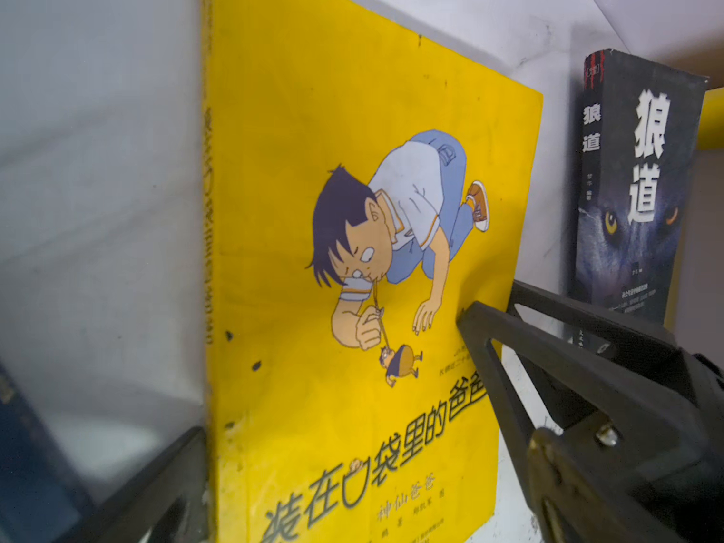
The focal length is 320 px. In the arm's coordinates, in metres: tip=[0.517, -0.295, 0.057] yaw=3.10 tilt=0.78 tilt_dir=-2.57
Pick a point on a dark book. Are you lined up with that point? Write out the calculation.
Dark book: pixel (642, 98)
Where the gripper would land if lowered vertically: (327, 416)
Error right in the picture ≈ 0.252 m
Error up in the picture ≈ 0.157 m
Picture right, in the arm's axes = (cos(yaw), sin(yaw)) = (cos(3.10), sin(3.10)) = (-0.999, 0.042)
Picture up, in the arm's axes = (-sin(yaw), cos(yaw)) = (-0.042, -0.999)
Move = error right × picture right + error up × picture up = 0.252 × (-0.999, 0.042) + 0.157 × (-0.042, -0.999) = (-0.258, -0.146) m
Goal = tip + move = (0.517, -0.295) + (-0.258, -0.146) = (0.259, -0.441) m
Length of the move = √((-0.258)² + (-0.146)²) = 0.296 m
Lined up (within 0.02 m)? 0.296 ≥ 0.02, so no
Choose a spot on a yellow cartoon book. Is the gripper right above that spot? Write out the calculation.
Yellow cartoon book: pixel (369, 142)
Where the gripper would land if lowered vertically: (327, 416)
Error right in the picture ≈ 0.013 m
Error up in the picture ≈ 0.089 m
Picture right, in the arm's axes = (cos(yaw), sin(yaw)) = (cos(3.10), sin(3.10)) = (-0.999, 0.042)
Picture up, in the arm's axes = (-sin(yaw), cos(yaw)) = (-0.042, -0.999)
Move = error right × picture right + error up × picture up = 0.013 × (-0.999, 0.042) + 0.089 × (-0.042, -0.999) = (-0.017, -0.088) m
Goal = tip + move = (0.517, -0.295) + (-0.017, -0.088) = (0.500, -0.383) m
Length of the move = √((-0.017)² + (-0.088)²) = 0.090 m
Lined up (within 0.02 m)? 0.090 ≥ 0.02, so no
